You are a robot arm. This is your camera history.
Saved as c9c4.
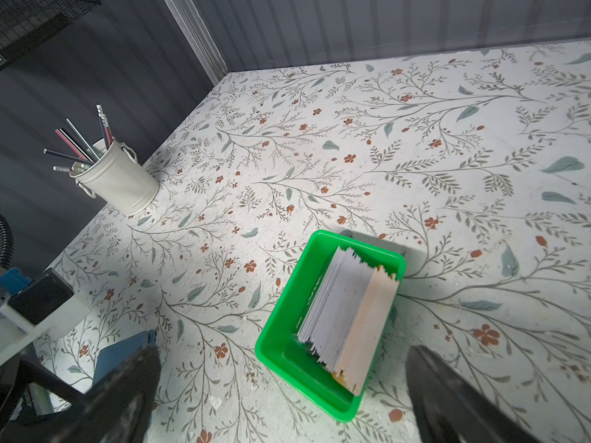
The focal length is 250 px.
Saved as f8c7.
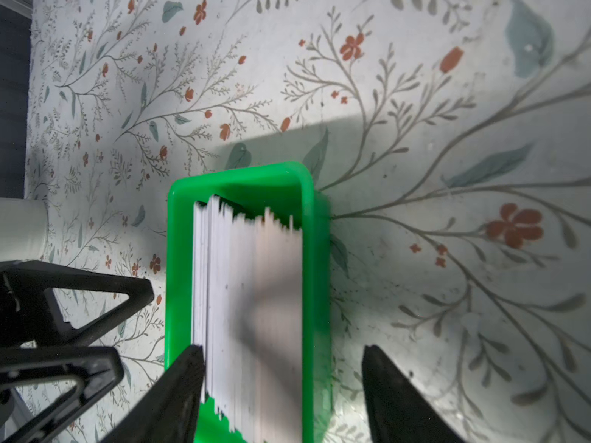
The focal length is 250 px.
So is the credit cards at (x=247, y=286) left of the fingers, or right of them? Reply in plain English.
Aligning the TCP with the credit cards at (x=247, y=286) requires a shift to the left.
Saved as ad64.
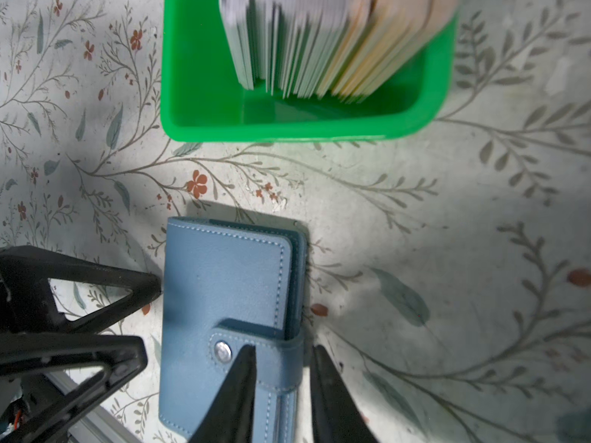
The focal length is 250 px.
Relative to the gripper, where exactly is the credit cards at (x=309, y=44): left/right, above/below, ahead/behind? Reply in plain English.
Relative to the gripper's fingertips, the credit cards at (x=309, y=44) are positioned 0.9 centimetres to the right, 9.5 centimetres up and 2.2 centimetres forward.
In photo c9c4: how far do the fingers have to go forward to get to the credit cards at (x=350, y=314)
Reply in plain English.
Measured along the approach axis, the fingertips are short of the credit cards at (x=350, y=314) by 8.8 centimetres.
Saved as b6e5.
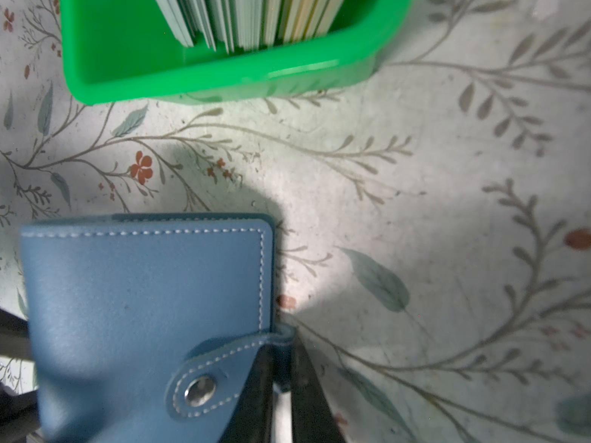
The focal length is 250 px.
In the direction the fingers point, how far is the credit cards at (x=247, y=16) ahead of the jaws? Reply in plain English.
The approach depth from the fingertips to the credit cards at (x=247, y=16) is about 2.6 centimetres.
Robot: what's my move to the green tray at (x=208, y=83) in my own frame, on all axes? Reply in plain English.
I can touch the green tray at (x=208, y=83) with my fingertips by moving 1.6 centimetres to the left, 8.6 centimetres up and 0.3 centimetres forward.
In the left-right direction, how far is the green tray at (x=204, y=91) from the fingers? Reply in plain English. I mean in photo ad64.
Relative to the jaws, the side-to-side position of the green tray at (x=204, y=91) is 3.2 centimetres to the left.
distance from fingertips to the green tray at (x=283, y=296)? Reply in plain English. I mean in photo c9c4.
The gap between the jaw tips and the green tray at (x=283, y=296) is about 15.4 centimetres.
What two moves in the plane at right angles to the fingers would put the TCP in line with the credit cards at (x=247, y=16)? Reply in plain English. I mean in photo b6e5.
Centering the claw on the credit cards at (x=247, y=16) means moving it 0.9 centimetres to the left and 10.2 centimetres up.
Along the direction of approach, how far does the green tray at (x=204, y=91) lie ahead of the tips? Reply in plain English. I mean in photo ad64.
The axial distance from the jaws to the green tray at (x=204, y=91) is 5.6 centimetres.
